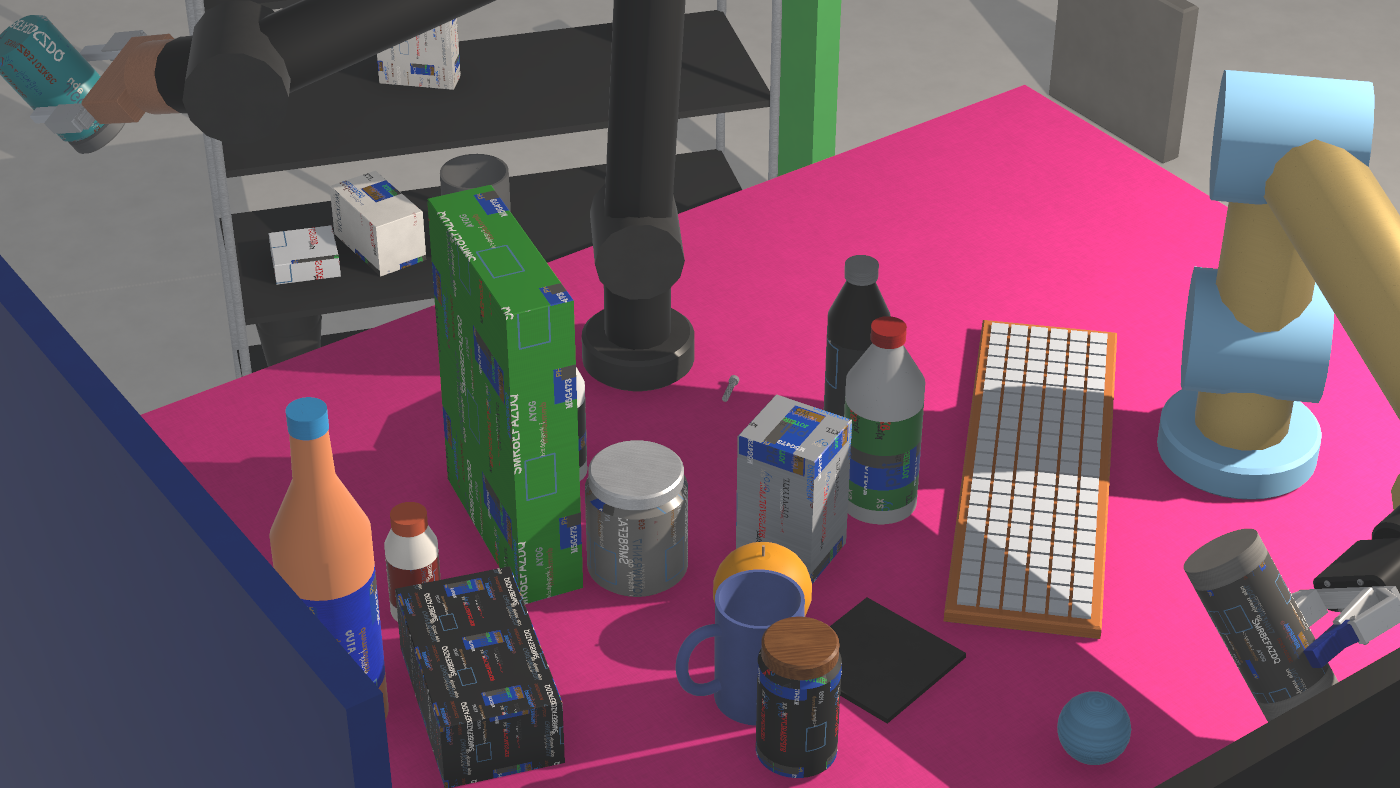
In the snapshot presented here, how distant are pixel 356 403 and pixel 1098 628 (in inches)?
28.65

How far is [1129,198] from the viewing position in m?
2.583

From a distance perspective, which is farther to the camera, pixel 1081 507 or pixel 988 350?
pixel 988 350

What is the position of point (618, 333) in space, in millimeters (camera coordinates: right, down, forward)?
(-76, -57, 2292)

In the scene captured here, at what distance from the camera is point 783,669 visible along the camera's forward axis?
1827mm

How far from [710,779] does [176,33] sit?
278.5cm

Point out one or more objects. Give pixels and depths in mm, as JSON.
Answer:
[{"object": "jar", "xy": [51, 75], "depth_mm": 2077}]

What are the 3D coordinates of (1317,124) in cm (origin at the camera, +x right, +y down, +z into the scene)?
(49.8, -21.7, 196.9)

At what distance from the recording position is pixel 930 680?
197.6 centimetres

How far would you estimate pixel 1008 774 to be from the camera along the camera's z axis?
1.899 metres

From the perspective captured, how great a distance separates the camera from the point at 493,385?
1965mm

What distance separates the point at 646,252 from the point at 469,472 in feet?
0.883

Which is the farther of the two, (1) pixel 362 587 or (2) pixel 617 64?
(2) pixel 617 64

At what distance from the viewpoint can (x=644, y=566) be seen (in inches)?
80.27

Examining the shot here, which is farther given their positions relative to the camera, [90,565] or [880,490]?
[880,490]

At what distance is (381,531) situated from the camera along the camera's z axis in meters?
2.134

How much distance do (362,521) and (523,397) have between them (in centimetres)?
17.6

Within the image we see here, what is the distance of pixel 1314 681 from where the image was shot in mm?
1691
